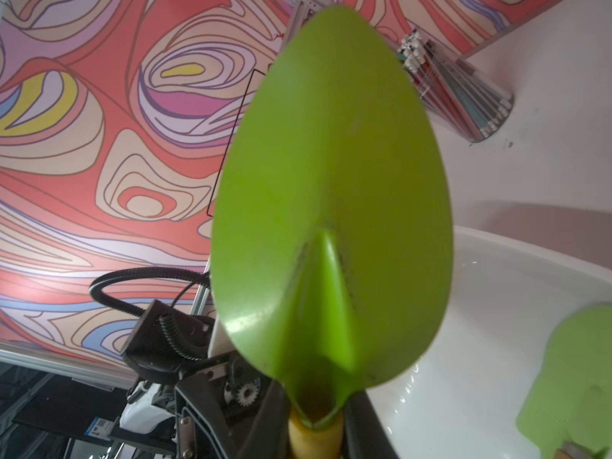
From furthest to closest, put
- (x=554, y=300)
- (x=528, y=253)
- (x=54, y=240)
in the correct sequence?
(x=54, y=240)
(x=554, y=300)
(x=528, y=253)

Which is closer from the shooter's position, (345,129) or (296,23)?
(345,129)

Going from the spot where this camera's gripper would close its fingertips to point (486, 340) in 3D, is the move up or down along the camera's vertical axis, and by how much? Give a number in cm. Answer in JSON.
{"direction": "down", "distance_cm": 7.2}

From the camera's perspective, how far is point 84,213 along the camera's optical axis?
637 millimetres

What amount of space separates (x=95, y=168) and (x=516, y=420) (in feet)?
2.807

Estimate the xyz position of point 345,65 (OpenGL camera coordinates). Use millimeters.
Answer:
(9, 36, -61)

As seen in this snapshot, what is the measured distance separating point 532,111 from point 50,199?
95.5 cm

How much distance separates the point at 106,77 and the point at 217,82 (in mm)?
239

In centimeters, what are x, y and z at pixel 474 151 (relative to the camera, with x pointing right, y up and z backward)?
(28.4, 12.2, -42.2)

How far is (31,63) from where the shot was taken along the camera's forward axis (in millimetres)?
578

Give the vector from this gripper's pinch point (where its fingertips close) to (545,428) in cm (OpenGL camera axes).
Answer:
(20.5, -11.1, -12.1)

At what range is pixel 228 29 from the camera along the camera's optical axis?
619mm

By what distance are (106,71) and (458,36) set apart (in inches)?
31.02

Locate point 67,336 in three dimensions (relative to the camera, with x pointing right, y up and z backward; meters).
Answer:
(-0.602, -0.252, -0.674)

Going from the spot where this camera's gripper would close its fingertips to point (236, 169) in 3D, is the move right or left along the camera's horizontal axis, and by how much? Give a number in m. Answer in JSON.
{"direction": "left", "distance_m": 0.024}

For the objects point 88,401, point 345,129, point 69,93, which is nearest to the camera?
point 345,129

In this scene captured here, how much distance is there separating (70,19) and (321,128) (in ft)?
2.728

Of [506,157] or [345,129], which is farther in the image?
[506,157]

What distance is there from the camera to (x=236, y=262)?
75 mm

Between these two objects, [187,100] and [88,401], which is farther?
[88,401]

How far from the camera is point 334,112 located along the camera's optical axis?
0.060m

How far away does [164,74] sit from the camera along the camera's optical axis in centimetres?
61.6

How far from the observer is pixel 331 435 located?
0.230ft

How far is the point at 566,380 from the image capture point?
0.214 metres

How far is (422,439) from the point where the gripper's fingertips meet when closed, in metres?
0.352

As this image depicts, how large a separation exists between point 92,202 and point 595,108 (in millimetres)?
909

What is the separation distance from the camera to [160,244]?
0.673 metres
